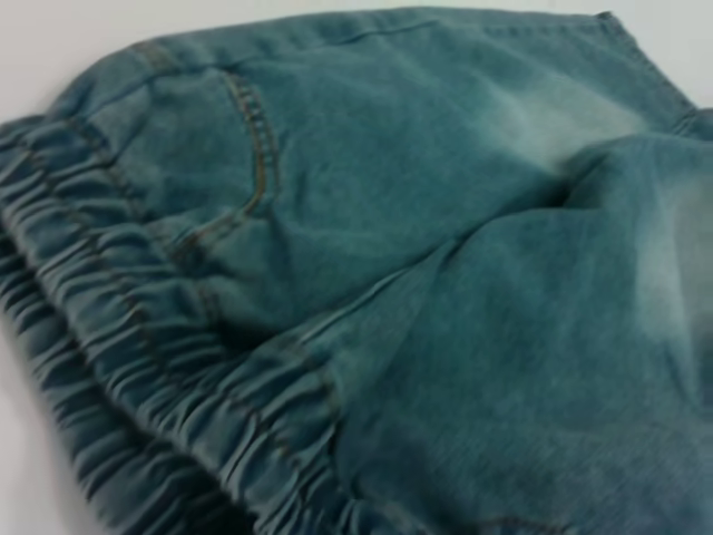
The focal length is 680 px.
> Which is further into the scene, the spot at pixel 62,22 or the spot at pixel 62,136?
The spot at pixel 62,22.
> Say which is more distant from the camera: the spot at pixel 601,68 or the spot at pixel 534,237.
The spot at pixel 601,68.
> Give me the range from the camera to the spot at pixel 585,426. (Unit: millimetres)
264 mm.
> The spot at pixel 335,302 — depth in millimetres?
247 mm.
